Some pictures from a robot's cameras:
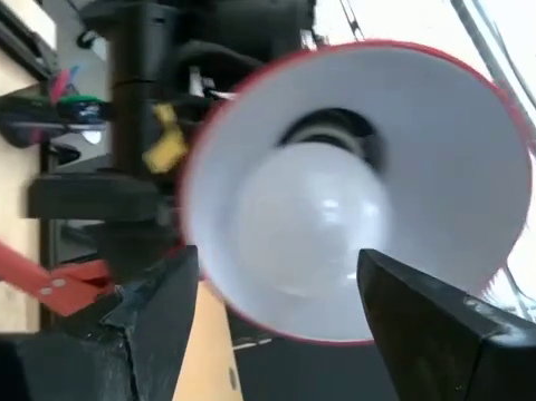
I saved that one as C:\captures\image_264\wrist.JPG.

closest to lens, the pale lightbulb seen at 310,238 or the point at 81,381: point at 81,381
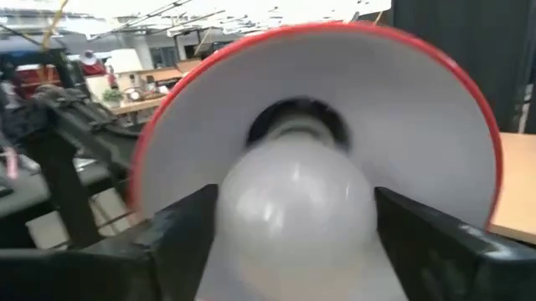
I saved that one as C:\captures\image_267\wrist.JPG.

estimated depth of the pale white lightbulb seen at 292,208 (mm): 89
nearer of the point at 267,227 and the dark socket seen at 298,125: point at 267,227
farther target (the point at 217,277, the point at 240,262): point at 217,277
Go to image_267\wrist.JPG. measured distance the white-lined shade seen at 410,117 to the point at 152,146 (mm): 105
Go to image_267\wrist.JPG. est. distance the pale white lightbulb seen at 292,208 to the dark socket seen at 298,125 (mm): 48
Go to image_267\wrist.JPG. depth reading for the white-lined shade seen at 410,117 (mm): 114
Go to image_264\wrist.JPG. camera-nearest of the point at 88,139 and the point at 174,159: point at 174,159
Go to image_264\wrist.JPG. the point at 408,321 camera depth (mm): 80
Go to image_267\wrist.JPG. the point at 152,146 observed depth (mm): 100
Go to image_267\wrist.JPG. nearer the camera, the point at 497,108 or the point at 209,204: point at 209,204
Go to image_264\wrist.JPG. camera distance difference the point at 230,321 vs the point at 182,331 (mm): 1427
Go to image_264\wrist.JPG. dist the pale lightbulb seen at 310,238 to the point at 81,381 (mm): 109
